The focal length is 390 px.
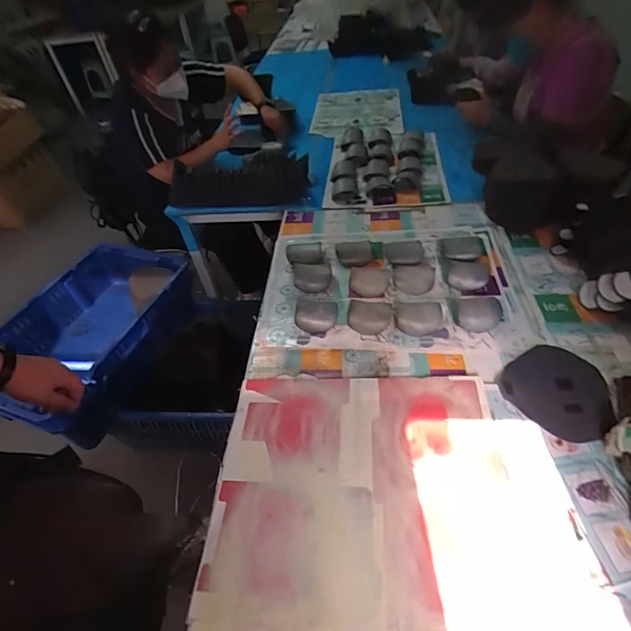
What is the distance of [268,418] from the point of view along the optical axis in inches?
28.80

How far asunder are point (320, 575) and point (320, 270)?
0.658m

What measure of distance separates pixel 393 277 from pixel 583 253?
478 mm

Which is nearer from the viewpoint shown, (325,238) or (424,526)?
(424,526)

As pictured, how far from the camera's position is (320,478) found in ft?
2.092

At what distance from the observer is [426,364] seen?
30.98 inches

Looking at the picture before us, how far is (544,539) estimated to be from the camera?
0.559 m

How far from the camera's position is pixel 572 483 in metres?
0.608

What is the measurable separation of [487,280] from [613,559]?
1.875 ft

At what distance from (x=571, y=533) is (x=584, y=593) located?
7.1 centimetres

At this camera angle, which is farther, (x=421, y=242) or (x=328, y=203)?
(x=328, y=203)

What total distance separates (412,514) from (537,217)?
33.36 inches

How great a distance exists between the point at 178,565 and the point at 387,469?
0.960m

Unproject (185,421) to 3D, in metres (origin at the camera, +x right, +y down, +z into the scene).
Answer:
(-0.410, 0.335, 1.227)

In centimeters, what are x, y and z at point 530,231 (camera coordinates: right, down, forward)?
(58.9, -23.1, 106.4)

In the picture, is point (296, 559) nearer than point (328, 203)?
Yes

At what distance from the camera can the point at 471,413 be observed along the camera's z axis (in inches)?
27.43

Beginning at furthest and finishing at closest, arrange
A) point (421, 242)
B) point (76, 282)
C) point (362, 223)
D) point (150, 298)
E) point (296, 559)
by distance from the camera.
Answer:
point (76, 282), point (150, 298), point (362, 223), point (421, 242), point (296, 559)

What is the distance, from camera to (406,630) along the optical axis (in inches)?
19.55

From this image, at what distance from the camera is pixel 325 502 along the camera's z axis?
611 millimetres

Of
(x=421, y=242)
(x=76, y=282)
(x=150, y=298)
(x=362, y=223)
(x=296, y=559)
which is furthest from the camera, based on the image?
(x=76, y=282)

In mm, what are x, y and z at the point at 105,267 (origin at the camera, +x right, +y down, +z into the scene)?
(-814, -187, 1503)

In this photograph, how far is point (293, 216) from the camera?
122.0 cm
